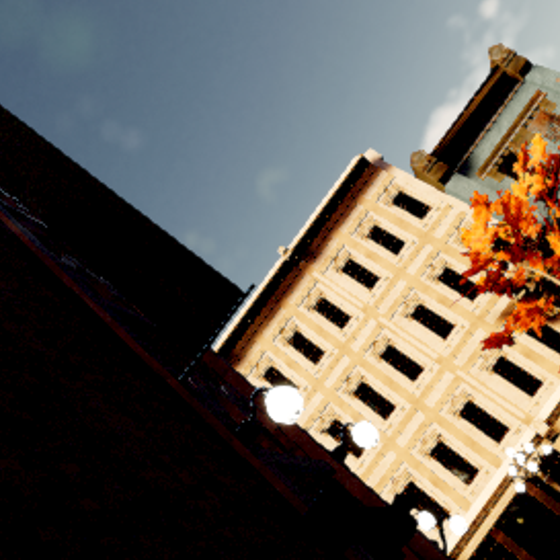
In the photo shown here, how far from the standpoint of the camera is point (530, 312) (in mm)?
19764

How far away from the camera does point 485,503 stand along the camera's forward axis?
871 inches

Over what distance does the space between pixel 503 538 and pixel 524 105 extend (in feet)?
46.9

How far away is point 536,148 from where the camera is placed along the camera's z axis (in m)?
21.9

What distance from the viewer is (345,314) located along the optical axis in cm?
2534

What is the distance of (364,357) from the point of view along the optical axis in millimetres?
24725

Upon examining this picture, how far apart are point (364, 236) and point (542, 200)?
624 centimetres

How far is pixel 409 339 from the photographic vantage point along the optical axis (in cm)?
2424

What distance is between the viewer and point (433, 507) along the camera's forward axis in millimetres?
22884

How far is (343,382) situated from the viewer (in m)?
24.6

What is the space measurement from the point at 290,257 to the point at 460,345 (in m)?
6.63

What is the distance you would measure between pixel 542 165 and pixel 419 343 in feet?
23.1

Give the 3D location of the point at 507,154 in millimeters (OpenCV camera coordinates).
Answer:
(7868, -4631, 24688)

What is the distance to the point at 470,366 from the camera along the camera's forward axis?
23.4 m

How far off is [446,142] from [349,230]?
4.72 meters

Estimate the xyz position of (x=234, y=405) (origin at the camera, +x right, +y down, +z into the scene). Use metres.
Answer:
(-0.57, 1.38, 7.73)

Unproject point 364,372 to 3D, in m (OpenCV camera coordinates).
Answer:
(2.74, 3.06, 24.61)
